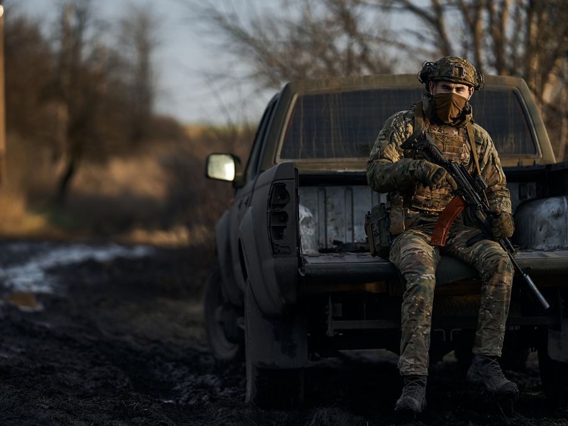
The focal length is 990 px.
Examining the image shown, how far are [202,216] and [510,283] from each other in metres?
7.11

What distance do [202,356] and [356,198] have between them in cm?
237

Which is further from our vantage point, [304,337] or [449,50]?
[449,50]

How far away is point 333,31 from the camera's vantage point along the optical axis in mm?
13980

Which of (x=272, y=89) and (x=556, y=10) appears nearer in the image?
(x=556, y=10)

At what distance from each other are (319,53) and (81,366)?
27.9ft

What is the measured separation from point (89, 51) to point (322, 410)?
3826cm

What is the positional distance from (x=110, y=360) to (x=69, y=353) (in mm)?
308

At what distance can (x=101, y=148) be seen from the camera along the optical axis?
1535 inches

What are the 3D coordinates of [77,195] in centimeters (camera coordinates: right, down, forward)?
(-773, -64, 3725)

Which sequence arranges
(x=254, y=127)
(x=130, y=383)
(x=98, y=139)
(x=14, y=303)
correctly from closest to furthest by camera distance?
(x=130, y=383), (x=14, y=303), (x=254, y=127), (x=98, y=139)

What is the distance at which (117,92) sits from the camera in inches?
1637

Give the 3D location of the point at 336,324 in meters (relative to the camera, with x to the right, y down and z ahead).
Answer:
(0.24, 0.51, 4.55)

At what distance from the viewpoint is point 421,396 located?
4.30m

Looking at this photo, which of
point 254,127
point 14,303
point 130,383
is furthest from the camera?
point 254,127

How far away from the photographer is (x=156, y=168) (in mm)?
32605

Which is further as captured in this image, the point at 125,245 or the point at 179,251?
the point at 125,245

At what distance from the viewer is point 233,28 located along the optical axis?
15022 mm

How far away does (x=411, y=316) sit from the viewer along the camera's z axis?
14.4 feet

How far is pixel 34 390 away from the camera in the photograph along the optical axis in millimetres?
5156

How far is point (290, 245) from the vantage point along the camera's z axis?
4403mm

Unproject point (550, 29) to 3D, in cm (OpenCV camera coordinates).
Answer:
(291, -201, 1073)

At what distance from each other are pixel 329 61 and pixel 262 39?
149 cm
